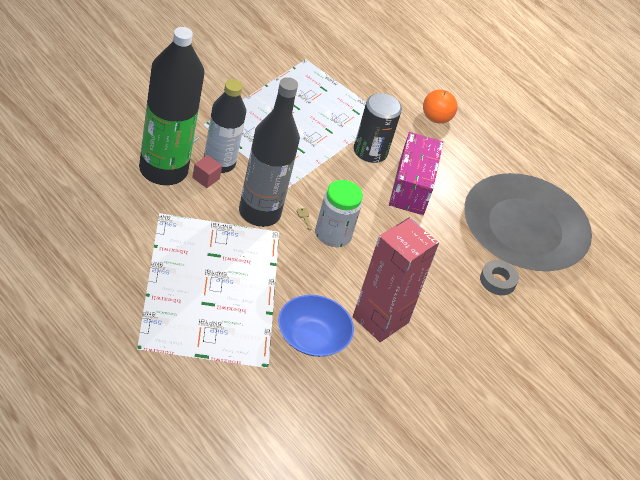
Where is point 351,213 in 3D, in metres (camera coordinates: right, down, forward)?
(0.053, -0.045, 2.297)

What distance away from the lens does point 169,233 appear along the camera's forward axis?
2.313 metres

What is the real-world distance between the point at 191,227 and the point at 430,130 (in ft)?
1.808

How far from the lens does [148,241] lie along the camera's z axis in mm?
2293

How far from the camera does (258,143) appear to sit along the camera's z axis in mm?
2236

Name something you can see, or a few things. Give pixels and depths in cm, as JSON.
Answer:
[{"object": "box", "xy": [395, 279], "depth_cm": 213.4}, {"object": "bottle", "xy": [171, 111], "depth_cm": 225.6}]

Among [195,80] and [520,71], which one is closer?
[195,80]

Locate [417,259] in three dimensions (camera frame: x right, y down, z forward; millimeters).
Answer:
(152, 30, 2109)

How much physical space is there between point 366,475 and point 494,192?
2.246ft

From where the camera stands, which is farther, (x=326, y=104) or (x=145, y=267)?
(x=326, y=104)

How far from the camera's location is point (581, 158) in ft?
8.668

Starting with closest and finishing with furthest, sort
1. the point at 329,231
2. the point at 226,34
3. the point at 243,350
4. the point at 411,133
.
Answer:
the point at 243,350, the point at 329,231, the point at 411,133, the point at 226,34

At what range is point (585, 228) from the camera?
2.489 m

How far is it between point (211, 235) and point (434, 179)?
414 mm

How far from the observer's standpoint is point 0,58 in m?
2.523

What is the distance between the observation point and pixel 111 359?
2117 mm

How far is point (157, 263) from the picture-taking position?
2264mm

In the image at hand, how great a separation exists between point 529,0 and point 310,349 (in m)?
1.135
